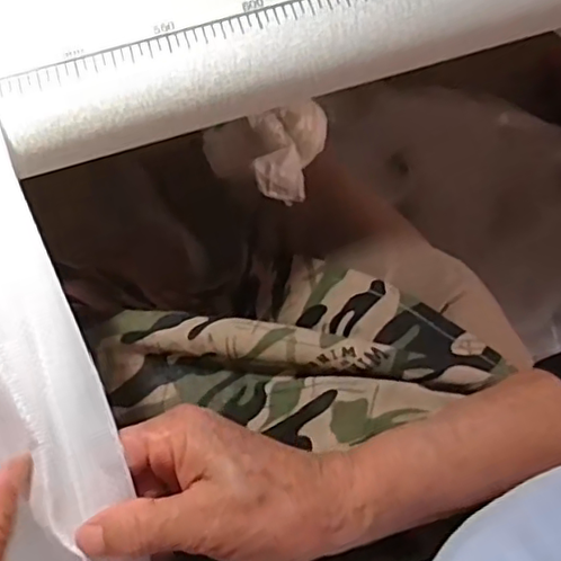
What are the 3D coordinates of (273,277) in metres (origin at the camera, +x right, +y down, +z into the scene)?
(-0.006, -0.003, 0.572)

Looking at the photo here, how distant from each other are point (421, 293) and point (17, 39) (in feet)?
1.037

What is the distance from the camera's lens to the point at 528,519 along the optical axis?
10.69 inches

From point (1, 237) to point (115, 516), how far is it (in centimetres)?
13.3

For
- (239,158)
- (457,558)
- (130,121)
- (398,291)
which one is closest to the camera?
(457,558)

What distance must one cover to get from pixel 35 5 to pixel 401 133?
0.609 m

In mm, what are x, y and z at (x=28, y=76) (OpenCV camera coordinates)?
(-132, -107, 338)

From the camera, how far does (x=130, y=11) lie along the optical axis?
0.347 metres

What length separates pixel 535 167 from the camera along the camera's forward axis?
2.654ft

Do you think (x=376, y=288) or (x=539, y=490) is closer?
(x=539, y=490)

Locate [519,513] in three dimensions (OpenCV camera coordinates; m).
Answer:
(0.094, 0.090, 0.275)

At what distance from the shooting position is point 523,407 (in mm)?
319

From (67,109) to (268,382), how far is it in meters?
0.234

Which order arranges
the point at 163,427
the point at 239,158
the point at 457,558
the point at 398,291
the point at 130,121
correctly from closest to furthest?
the point at 457,558, the point at 163,427, the point at 130,121, the point at 398,291, the point at 239,158

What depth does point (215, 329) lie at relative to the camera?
46.5cm

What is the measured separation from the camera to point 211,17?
347mm

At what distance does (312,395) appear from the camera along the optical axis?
0.448 meters

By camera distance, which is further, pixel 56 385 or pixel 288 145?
pixel 288 145

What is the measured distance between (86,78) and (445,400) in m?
0.280

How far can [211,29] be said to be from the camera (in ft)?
1.136

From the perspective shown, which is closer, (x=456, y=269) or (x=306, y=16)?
(x=306, y=16)

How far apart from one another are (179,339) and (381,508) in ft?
0.713

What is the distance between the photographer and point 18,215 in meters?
0.308
